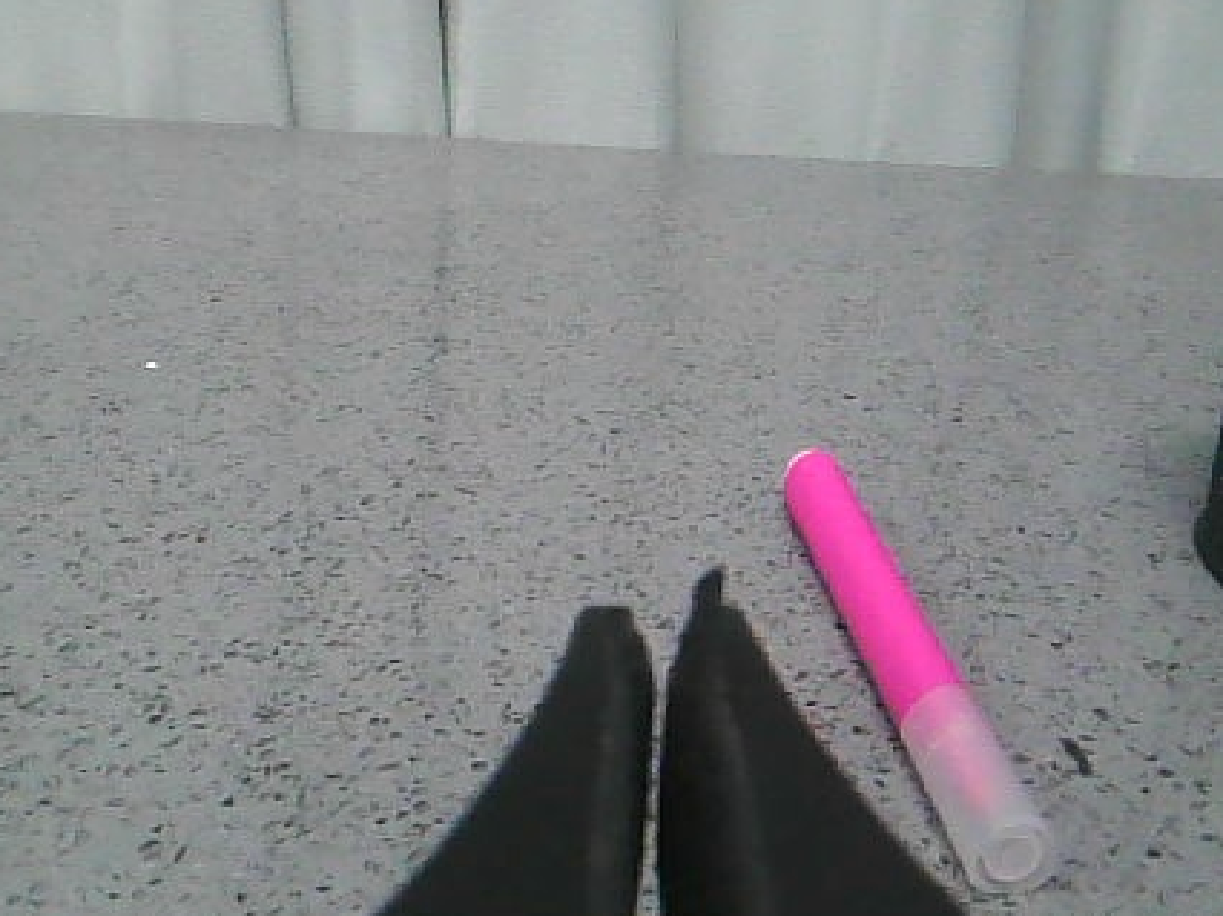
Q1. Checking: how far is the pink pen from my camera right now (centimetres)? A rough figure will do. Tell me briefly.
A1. From where the picture was taken, the pink pen is about 23 centimeters away.

